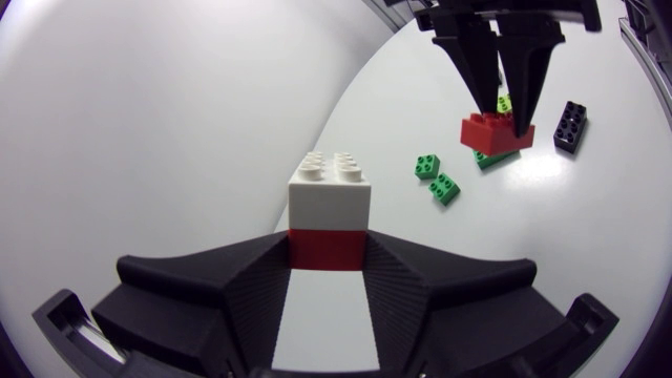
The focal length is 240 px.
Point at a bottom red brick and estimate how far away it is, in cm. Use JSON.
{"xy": [326, 250], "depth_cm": 9.7}
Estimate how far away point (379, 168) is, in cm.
45.2
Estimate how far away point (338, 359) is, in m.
0.268
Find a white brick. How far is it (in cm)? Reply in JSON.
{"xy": [330, 197], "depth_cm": 9.5}
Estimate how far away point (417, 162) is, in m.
0.351
